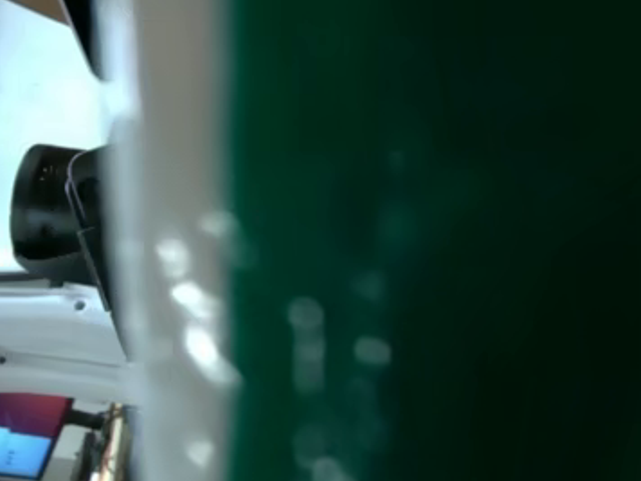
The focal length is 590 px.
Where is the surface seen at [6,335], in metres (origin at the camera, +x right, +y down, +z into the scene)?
(-0.187, 0.057, 0.343)

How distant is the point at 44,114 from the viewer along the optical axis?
2.407 metres

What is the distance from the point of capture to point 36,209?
26.2 centimetres

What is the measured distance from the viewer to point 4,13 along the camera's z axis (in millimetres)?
2175

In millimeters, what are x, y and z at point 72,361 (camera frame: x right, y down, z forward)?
(-160, 78, 374)

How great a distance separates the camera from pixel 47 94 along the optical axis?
2362mm

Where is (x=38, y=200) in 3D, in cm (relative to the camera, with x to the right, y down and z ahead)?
(-12.7, -1.8, 26.1)

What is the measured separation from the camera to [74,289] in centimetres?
32.4

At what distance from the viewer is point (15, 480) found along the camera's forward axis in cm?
172.0

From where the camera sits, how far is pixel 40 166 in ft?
0.860

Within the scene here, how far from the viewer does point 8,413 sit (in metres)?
1.541

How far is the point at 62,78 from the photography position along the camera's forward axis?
2332 mm
